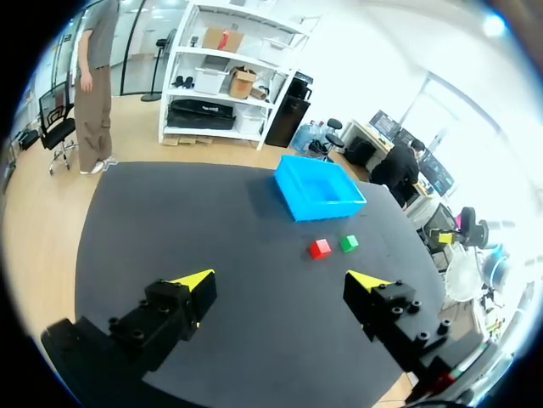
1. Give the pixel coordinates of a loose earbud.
Not found
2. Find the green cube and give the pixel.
(x=348, y=243)
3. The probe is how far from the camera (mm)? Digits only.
No probe visible
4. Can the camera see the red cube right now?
Yes
